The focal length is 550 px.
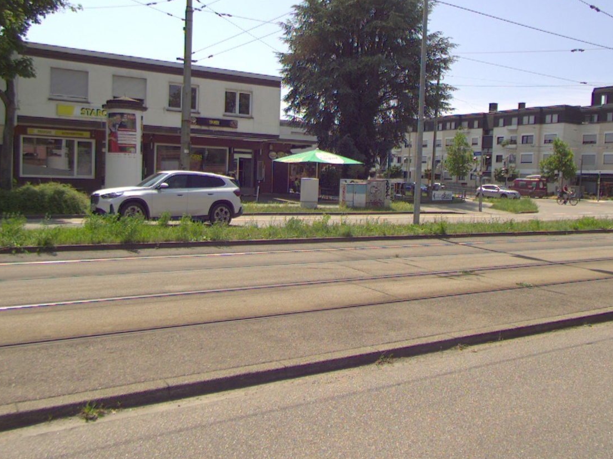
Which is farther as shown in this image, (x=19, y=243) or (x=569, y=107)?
(x=569, y=107)

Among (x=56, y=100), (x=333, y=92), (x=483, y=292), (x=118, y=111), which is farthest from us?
(x=333, y=92)

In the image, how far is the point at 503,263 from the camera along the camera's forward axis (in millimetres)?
10374

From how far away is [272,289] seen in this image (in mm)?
7283

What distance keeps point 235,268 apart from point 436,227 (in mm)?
8210

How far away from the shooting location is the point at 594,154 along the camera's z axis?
77508 mm

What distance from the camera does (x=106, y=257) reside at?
9.17 m

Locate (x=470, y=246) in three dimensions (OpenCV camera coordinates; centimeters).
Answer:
(379, 36, 1294)

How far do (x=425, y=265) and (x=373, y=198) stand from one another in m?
19.0

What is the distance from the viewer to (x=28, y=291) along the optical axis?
21.4 feet

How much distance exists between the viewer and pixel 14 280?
280 inches

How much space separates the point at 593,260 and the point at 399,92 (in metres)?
30.4

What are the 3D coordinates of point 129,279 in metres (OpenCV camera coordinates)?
(-2.43, 0.66, 7.44)

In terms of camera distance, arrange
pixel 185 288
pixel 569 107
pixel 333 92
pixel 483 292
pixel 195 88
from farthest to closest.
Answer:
pixel 569 107, pixel 333 92, pixel 195 88, pixel 483 292, pixel 185 288

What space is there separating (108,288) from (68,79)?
22.1 meters

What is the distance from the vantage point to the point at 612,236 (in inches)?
651

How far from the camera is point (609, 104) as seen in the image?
75.5m

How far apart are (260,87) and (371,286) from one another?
82.4 feet

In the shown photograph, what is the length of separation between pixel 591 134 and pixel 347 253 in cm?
7906

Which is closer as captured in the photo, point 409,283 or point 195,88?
point 409,283

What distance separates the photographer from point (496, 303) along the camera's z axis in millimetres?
7095

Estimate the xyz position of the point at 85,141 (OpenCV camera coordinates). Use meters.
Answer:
(-12.72, -4.86, 30.72)

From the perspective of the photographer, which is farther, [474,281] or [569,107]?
[569,107]
